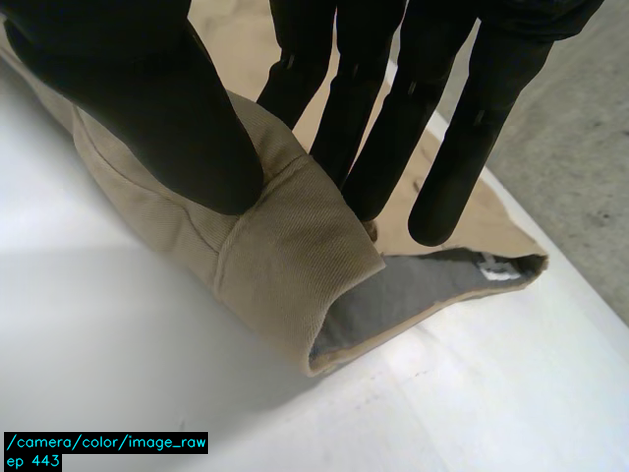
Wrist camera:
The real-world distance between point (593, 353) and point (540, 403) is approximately 18.2 cm.
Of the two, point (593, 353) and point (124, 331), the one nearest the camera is point (124, 331).
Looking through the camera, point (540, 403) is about 24.2 cm away.
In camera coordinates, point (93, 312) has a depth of 12.7 cm.
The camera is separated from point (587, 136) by 56.8 cm.
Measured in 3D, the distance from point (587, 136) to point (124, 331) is 66.9 cm.
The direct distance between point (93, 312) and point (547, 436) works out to 25.1 cm.
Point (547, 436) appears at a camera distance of 22.5 cm.
